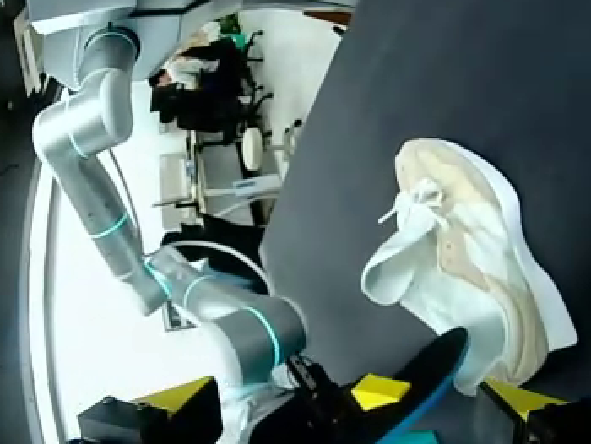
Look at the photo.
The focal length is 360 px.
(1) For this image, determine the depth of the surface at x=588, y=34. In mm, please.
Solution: about 197 millimeters
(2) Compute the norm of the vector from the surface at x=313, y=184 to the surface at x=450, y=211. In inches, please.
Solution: about 19.1 inches
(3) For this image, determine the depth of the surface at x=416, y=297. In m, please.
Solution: about 0.309 meters
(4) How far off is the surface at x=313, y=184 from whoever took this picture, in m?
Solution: about 0.769 meters
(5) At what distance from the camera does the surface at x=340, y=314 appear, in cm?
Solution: about 70.7 centimeters
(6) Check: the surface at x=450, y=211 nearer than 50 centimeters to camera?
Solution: yes
